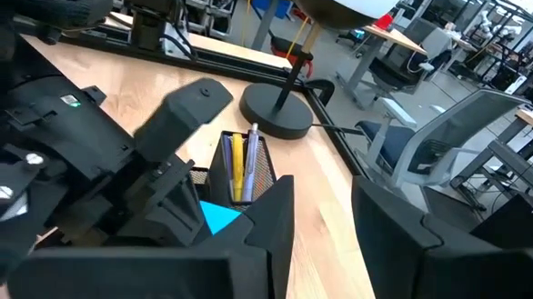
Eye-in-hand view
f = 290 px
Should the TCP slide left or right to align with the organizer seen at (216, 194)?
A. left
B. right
A.
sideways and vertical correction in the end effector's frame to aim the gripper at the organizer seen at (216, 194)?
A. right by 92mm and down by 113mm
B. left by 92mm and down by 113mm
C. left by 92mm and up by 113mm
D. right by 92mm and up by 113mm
B.
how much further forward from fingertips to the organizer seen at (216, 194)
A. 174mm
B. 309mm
A.
